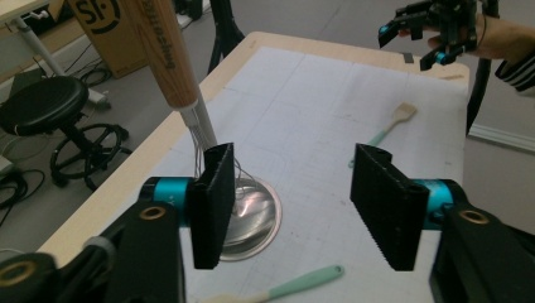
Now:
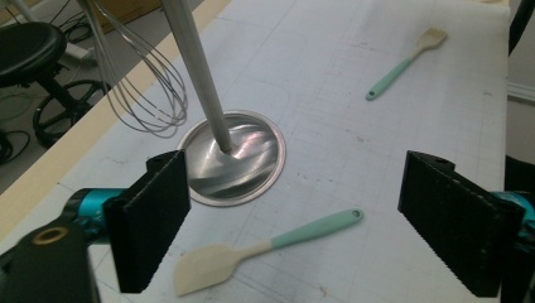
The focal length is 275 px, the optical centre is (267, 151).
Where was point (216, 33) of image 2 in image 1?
[224, 102]
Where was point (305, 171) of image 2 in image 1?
[298, 230]
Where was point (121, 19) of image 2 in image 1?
[133, 66]
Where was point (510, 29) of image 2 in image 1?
[467, 108]
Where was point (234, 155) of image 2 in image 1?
[239, 214]
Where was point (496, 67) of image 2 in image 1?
[455, 139]
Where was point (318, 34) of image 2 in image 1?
[310, 106]
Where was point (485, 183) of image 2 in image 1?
hidden
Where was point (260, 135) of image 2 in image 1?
[260, 196]
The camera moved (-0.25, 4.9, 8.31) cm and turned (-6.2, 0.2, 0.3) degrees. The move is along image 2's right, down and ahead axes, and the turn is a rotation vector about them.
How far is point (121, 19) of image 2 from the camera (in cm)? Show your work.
Same point in image 1: (133, 66)
Lens distortion: small
Corrected for the turn = (133, 66) rotated by (6.2, -0.2, -0.3) degrees = (126, 33)
Parallax in y = 33 - 19 = 14 px
Pixels from centre = 33 - 151 = -118 px
Depth = (focal length * move down - pixels from centre * move ahead) / parallax = (275 * 4.9 - (-118) * 8.31) / 14 = (1347.5 - (-980.58)) / 14 = 2328.08 / 14 = 166.3 cm
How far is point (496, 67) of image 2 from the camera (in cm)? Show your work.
Same point in image 1: (455, 139)
Lens distortion: small
Corrected for the turn = (455, 139) rotated by (6.2, -0.2, -0.3) degrees = (455, 108)
Parallax in x = 455 - 496 = -41 px
Pixels from centre = 455 - 267 = 188 px
Depth = (focal length * move right - pixels from centre * move ahead) / parallax = (275 * (-0.25) - 188 * 8.31) / (-41) = (-68.75 - 1562.28) / (-41) = -1631.03 / (-41) = 39.8 cm
